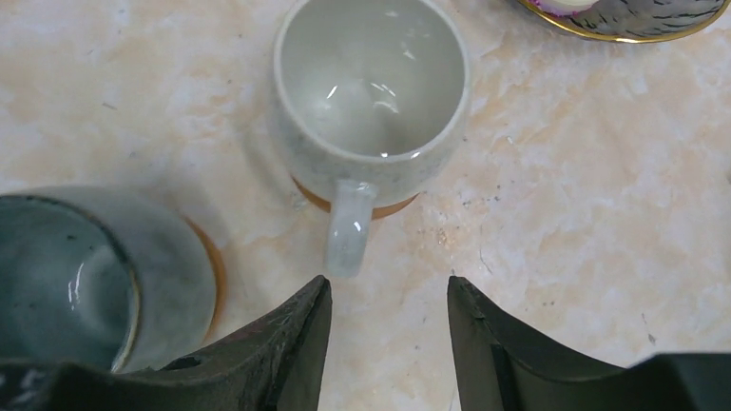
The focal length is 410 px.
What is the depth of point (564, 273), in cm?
26.7
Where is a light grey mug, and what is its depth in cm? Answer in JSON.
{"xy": [119, 252], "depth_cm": 14.3}
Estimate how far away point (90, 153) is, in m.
0.23
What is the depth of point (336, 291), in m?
0.24
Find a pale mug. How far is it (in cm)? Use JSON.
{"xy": [374, 69], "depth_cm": 19.8}
